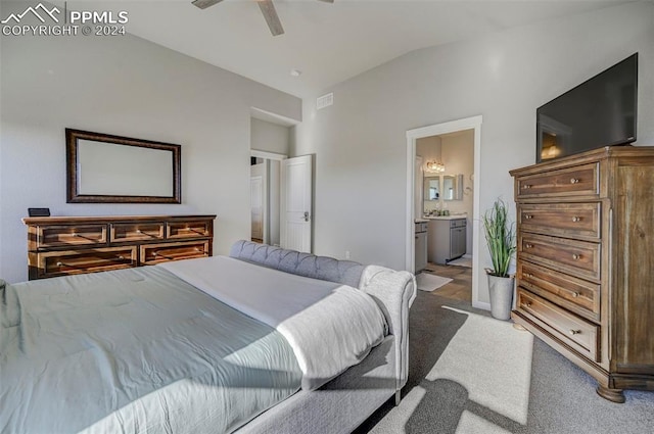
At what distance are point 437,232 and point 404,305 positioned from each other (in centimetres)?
467

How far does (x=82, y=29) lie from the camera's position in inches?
120

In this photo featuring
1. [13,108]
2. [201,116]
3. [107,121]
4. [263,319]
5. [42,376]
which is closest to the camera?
[42,376]

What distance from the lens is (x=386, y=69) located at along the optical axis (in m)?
4.09

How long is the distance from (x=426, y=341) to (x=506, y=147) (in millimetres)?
2185

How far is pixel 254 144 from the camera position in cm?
519

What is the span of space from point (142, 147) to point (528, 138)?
170 inches

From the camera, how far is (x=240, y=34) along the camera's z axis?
335 centimetres

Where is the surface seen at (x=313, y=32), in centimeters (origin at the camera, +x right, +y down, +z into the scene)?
(-16, -212, 329)

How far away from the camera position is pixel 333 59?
394 cm

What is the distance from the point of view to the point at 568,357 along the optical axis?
6.31ft

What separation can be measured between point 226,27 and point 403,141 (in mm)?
2541

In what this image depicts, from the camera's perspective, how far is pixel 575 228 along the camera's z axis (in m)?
1.92

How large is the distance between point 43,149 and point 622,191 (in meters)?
4.75

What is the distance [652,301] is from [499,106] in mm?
2206

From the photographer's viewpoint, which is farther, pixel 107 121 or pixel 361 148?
pixel 361 148

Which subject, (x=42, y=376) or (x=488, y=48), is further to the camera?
(x=488, y=48)

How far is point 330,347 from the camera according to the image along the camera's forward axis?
1.14 metres

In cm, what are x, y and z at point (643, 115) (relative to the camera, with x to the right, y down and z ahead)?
(252, -81, 228)

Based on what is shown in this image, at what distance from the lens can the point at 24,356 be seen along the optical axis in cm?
86

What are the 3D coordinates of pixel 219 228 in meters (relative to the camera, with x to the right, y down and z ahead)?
(-1.59, 0.17, 4.22)

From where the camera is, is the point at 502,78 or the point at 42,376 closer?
the point at 42,376

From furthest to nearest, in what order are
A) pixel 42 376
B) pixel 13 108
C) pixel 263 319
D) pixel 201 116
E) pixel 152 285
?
pixel 201 116, pixel 13 108, pixel 152 285, pixel 263 319, pixel 42 376
